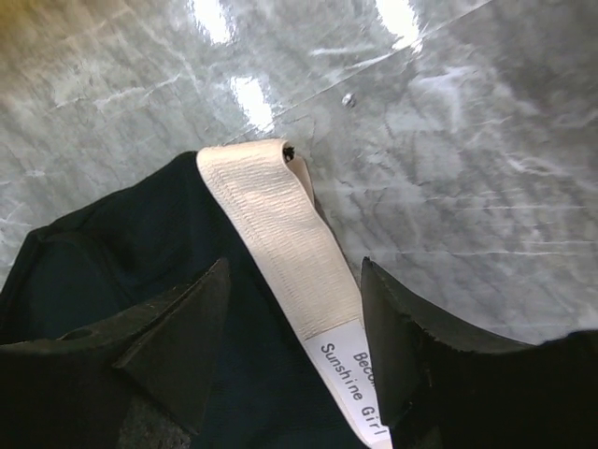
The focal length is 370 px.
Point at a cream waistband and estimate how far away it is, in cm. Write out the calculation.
Pixel: (275, 235)
Endpoints: (281, 308), (348, 268)
Apparent size = √((348 - 281)² + (308 - 268)²) = 78 px
Physical size ≈ 3.4 cm
Depth = focal length × physical size / apparent size = 370 × 3.4 / 78 = 16.1 cm
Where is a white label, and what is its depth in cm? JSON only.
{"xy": [360, 374], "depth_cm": 17.0}
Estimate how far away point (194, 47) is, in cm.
15.0
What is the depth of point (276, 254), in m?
0.151
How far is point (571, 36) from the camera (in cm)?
12.4
